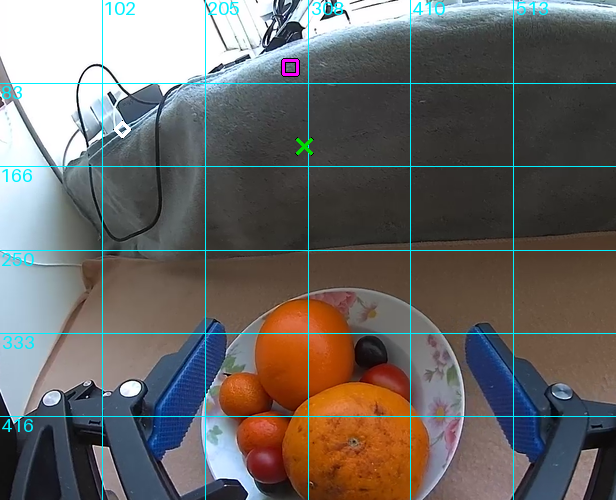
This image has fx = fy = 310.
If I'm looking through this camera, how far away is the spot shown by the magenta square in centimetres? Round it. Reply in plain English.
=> The estimated depth of the spot shown by the magenta square from the camera is 18 cm.
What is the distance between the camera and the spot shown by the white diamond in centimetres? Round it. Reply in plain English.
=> From the viewpoint of this photo, the spot shown by the white diamond is 29 cm away.
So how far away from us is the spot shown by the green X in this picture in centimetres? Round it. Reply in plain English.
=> The estimated depth of the spot shown by the green X from the camera is 21 cm.
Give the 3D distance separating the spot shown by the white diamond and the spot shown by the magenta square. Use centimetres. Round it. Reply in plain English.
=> The vector from the spot shown by the white diamond to the spot shown by the magenta square has a length of 23 cm.
